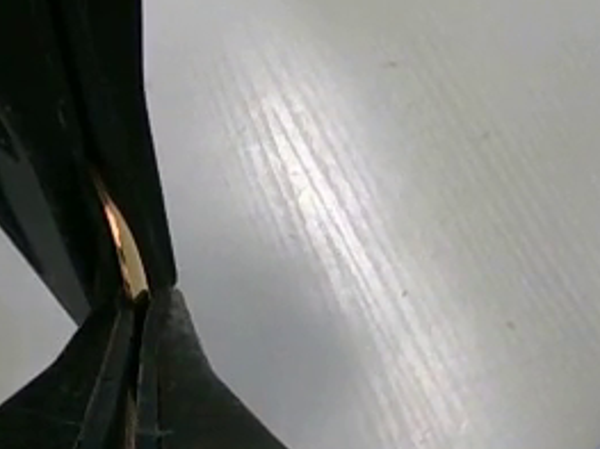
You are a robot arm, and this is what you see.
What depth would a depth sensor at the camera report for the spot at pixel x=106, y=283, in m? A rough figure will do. 0.15 m
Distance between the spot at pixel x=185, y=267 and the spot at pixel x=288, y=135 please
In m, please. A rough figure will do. 0.07 m
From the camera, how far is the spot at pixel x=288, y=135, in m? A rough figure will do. 0.39 m
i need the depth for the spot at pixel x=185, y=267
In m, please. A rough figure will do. 0.37 m
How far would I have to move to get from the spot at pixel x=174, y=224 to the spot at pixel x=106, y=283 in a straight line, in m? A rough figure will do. 0.23 m
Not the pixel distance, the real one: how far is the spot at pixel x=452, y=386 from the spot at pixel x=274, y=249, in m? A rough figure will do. 0.09 m
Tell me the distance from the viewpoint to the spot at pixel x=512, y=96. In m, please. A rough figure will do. 0.38 m
